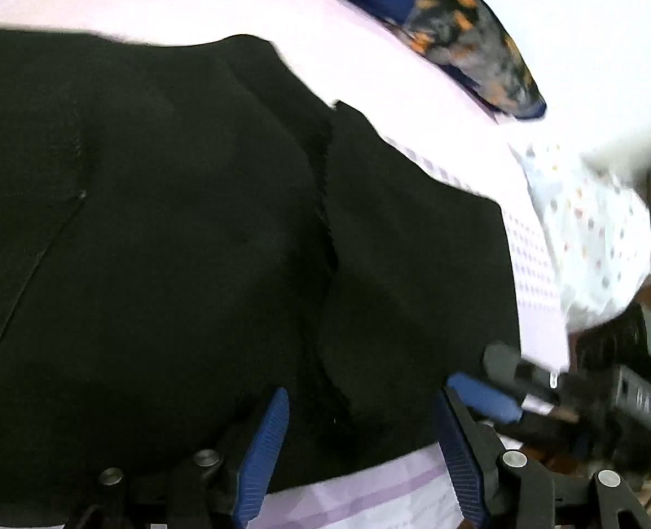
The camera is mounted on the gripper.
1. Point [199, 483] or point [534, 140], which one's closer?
point [199, 483]
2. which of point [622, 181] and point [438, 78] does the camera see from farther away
point [622, 181]
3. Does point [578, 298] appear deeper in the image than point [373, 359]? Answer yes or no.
Yes.
